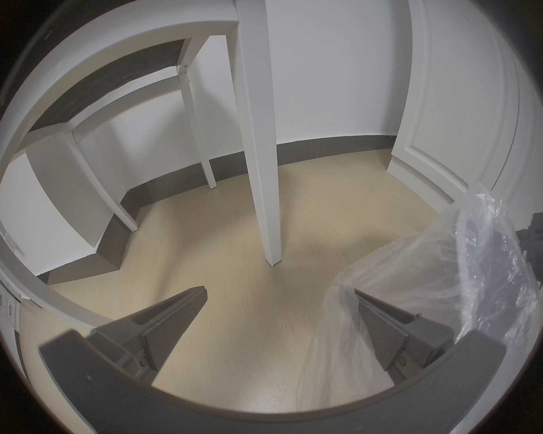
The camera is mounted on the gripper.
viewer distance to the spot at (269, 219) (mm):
201
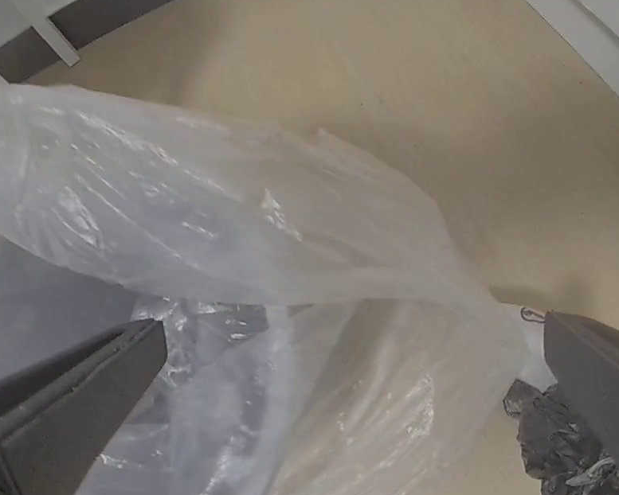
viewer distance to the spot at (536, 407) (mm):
250
